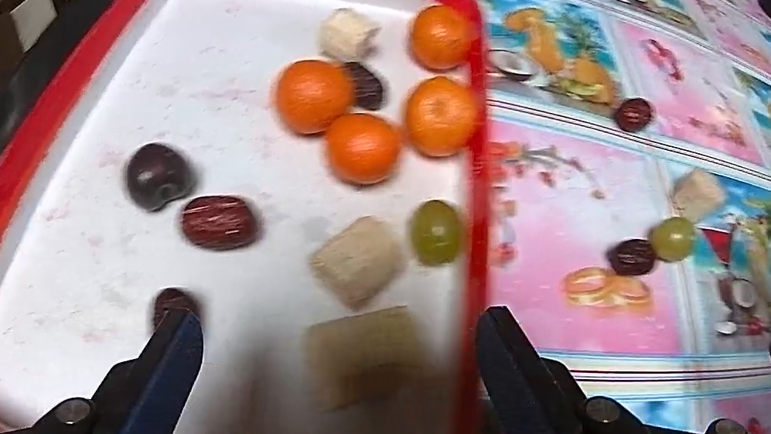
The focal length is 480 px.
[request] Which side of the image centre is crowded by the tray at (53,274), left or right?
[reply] left
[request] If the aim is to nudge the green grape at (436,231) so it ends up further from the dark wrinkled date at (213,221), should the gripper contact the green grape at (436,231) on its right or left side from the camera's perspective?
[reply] left
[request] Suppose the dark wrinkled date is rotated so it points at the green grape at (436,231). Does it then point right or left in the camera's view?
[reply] right
